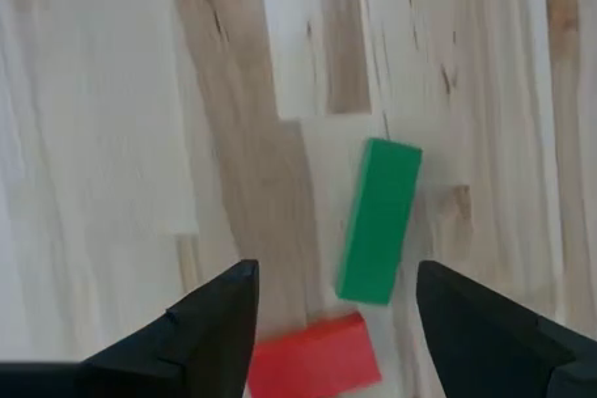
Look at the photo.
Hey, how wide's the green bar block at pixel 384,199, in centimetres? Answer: 2.5 cm
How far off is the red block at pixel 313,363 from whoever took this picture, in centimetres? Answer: 19.9 cm
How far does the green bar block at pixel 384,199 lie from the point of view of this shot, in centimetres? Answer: 19.2 cm
